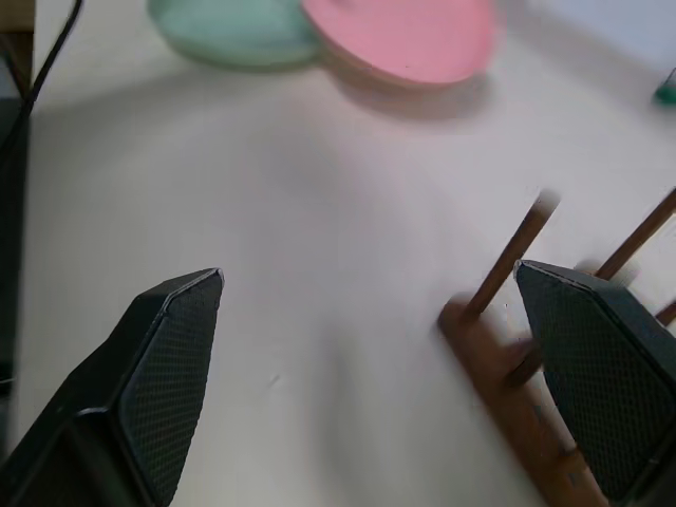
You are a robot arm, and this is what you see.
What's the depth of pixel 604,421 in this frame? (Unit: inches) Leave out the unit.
2.7
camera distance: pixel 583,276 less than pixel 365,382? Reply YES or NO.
YES
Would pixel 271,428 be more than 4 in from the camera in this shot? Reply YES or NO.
YES
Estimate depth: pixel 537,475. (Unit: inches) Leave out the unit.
6.9
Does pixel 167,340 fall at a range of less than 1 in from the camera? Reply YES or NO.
NO
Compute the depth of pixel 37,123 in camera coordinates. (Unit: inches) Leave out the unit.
11.5
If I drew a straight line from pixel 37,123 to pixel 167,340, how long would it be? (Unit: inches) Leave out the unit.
12.1
